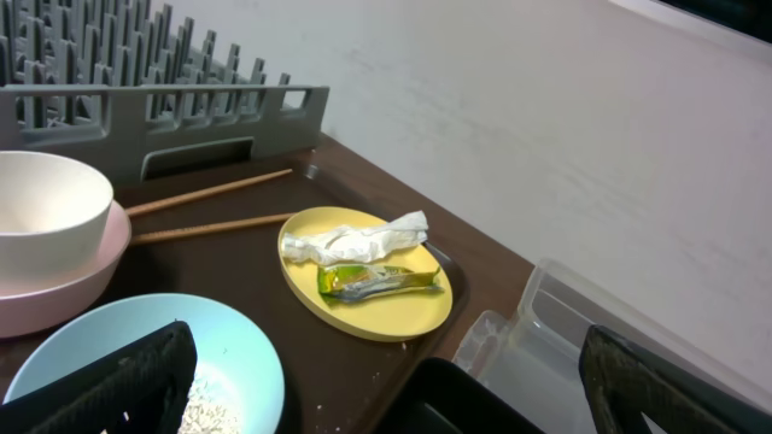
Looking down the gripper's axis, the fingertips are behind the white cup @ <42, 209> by 17.7 centimeters.
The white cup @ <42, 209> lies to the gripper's left.
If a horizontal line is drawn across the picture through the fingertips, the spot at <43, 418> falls below it.
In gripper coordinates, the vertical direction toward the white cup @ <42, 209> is down.
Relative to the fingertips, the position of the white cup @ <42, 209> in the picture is higher.
